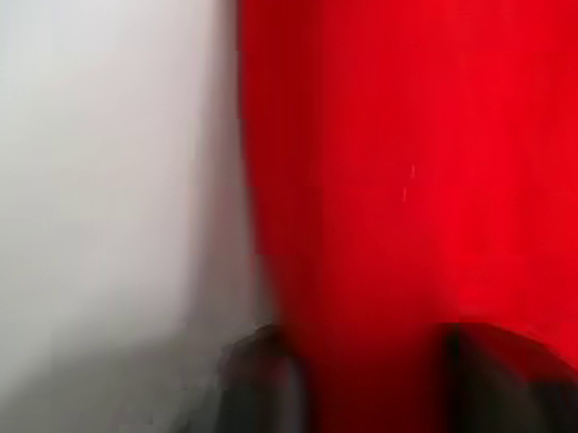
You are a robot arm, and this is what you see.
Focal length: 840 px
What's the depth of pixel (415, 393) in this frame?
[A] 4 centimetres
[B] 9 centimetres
[B] 9 centimetres

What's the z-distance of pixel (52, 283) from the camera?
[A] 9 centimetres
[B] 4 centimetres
[A] 9 centimetres

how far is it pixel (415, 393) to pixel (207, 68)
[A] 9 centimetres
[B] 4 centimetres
[B] 4 centimetres

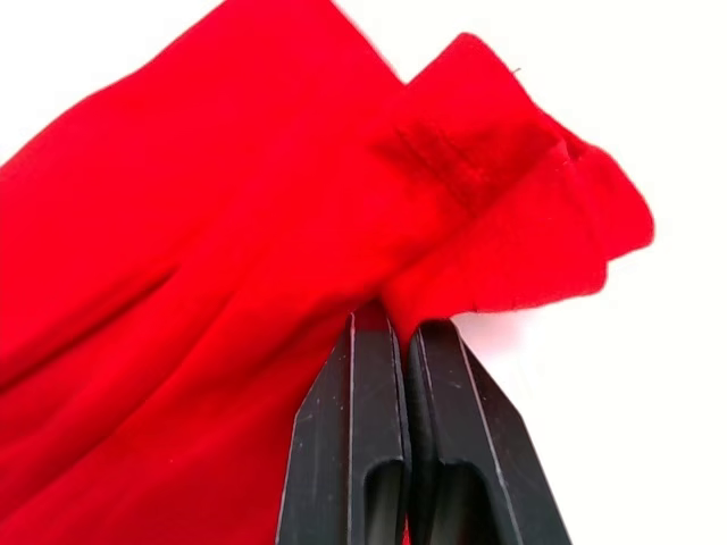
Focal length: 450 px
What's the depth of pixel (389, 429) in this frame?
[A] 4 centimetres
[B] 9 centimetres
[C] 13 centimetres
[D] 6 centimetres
[D] 6 centimetres

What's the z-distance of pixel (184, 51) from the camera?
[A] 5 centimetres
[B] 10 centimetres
[B] 10 centimetres

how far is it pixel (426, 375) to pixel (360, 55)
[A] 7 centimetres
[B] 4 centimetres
[A] 7 centimetres

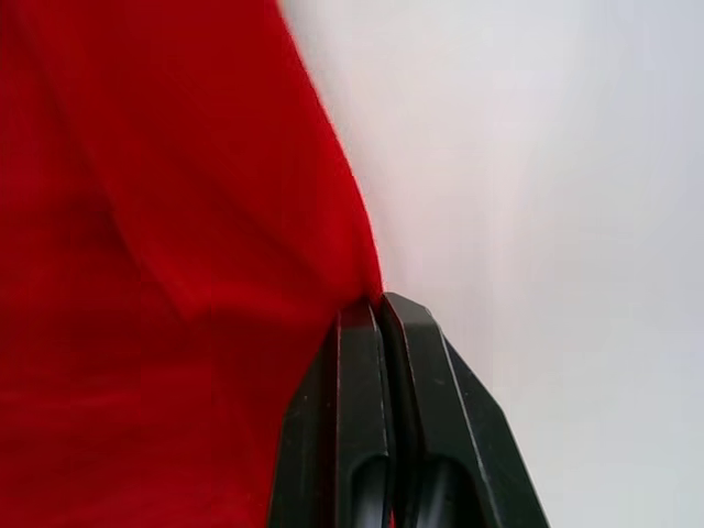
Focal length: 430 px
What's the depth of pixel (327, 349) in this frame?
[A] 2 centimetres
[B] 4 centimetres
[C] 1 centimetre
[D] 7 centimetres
[D] 7 centimetres

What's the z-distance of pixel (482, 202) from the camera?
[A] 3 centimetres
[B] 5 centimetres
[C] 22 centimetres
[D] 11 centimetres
[D] 11 centimetres

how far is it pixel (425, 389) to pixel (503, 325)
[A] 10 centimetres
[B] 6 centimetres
[B] 6 centimetres

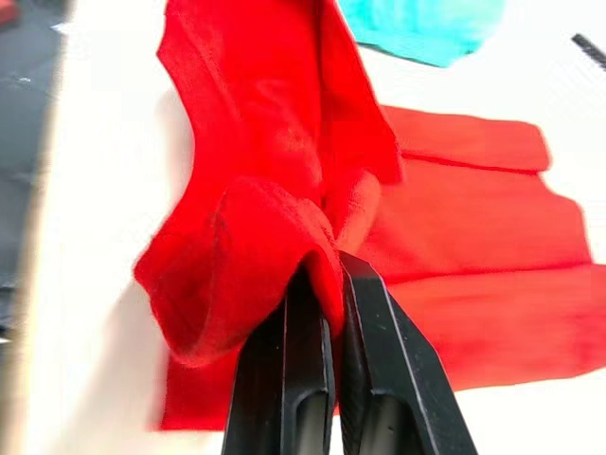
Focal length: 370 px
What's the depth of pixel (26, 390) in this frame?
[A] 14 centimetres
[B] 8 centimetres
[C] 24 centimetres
[A] 14 centimetres

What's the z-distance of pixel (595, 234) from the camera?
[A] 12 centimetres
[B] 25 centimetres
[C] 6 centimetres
[B] 25 centimetres

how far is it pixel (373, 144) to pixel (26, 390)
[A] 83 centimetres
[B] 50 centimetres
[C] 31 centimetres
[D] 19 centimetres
[D] 19 centimetres

